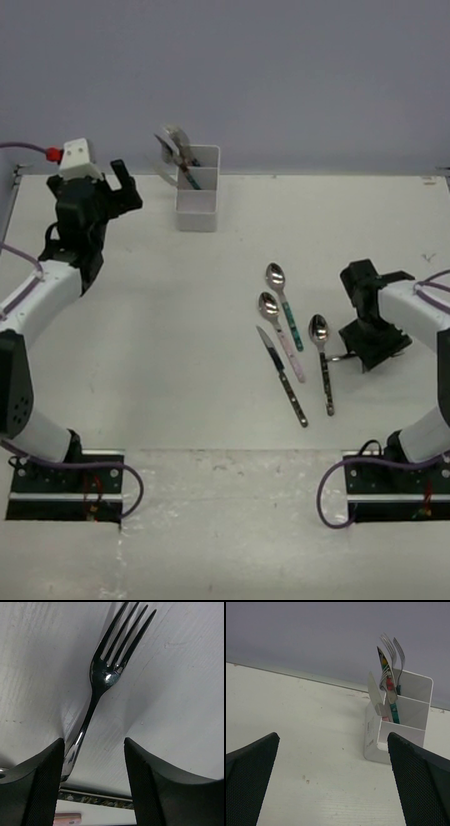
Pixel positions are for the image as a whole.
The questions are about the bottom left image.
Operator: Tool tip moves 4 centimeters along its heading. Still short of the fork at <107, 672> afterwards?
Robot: no
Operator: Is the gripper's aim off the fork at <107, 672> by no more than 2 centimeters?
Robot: no
